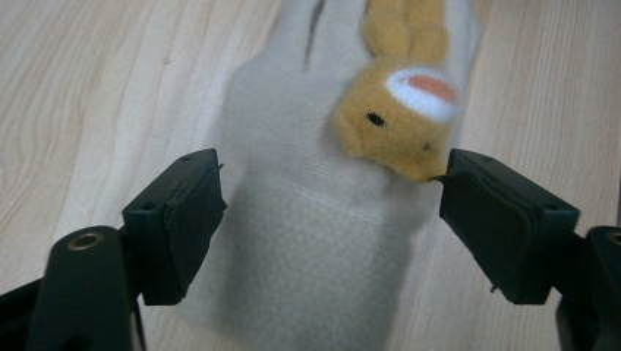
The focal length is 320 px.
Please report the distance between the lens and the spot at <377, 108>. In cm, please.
9.5cm

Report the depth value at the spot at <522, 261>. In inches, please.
2.8in

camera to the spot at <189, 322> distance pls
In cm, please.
13.0cm

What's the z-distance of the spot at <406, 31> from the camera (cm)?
13.8cm

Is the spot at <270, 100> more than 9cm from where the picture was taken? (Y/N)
Y

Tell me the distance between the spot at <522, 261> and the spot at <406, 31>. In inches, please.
4.2in

